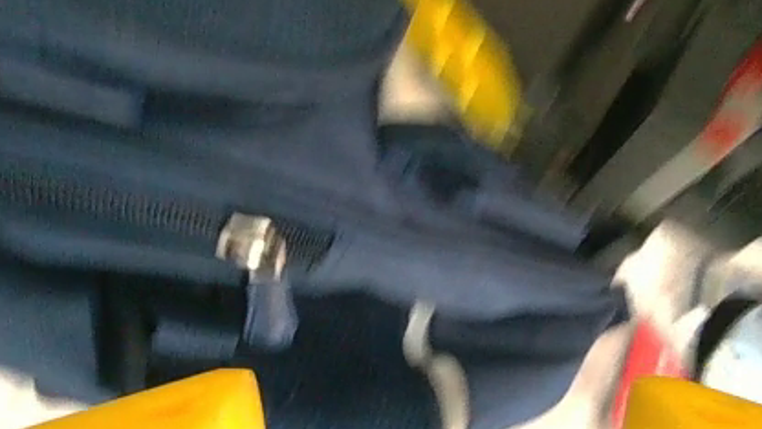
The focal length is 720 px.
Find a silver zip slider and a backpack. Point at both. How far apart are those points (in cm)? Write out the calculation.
Silver zip slider: pixel (250, 241), depth ≈ 18.1 cm
Backpack: pixel (132, 180), depth ≈ 16.8 cm
Gap in the image plane ≈ 2.9 cm
Depth gap = 18.1 - 16.8 = 1.3 cm
Total distance = √(gap in the image plane² + depth gap²) = √(2.9² + 1.3²) = 3.2 cm
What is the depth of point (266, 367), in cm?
20.8
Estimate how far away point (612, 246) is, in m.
0.18
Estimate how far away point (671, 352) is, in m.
0.48
